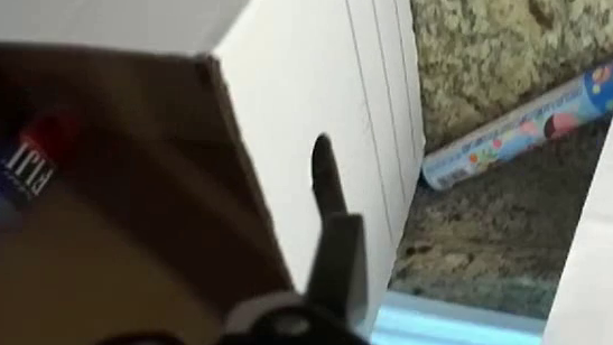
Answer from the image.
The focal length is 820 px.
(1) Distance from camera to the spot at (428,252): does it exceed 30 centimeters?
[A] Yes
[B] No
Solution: [A] Yes
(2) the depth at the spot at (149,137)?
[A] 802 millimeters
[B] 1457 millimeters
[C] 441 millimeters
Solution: [A] 802 millimeters
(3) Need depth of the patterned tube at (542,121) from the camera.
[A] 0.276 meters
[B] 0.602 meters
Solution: [B] 0.602 meters
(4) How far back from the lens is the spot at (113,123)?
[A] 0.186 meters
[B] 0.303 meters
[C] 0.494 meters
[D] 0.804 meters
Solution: [D] 0.804 meters
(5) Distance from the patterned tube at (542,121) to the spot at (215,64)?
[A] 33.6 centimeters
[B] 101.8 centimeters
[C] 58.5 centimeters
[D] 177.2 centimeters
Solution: [A] 33.6 centimeters
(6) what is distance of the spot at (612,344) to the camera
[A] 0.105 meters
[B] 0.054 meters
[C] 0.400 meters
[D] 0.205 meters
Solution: [C] 0.400 meters
